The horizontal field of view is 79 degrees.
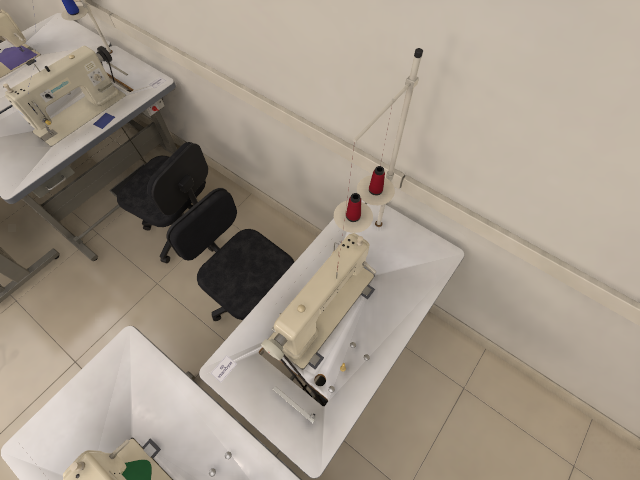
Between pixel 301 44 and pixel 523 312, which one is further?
pixel 523 312

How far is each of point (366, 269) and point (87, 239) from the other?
1999 mm

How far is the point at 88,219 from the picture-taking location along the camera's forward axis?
8.782 ft

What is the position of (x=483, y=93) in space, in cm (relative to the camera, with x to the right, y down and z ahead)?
(47.5, -42.5, 113.0)

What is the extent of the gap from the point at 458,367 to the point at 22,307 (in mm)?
2608

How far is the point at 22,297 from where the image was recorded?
94.39 inches

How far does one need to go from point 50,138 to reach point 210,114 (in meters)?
0.834

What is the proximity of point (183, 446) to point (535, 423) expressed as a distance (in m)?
1.758

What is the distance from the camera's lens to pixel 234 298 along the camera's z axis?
6.216ft

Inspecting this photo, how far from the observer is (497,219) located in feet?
4.776

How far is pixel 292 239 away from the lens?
2586 mm

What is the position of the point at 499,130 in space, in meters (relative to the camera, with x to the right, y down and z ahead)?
(0.546, -0.333, 1.183)

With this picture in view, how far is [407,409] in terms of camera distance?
2.067m

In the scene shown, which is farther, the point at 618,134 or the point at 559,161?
the point at 559,161

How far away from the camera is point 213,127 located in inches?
95.45

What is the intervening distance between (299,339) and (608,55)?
1.129m

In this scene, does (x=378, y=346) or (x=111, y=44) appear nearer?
(x=378, y=346)

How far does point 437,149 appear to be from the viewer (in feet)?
4.575

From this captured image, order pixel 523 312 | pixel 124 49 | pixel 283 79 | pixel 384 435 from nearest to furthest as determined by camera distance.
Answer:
pixel 283 79, pixel 523 312, pixel 384 435, pixel 124 49

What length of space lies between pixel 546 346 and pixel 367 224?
119.6cm

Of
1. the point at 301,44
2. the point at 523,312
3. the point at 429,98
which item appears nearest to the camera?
the point at 429,98

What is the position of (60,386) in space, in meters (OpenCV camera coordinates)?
(-1.426, 0.805, 2.138)

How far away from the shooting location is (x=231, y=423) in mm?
1349
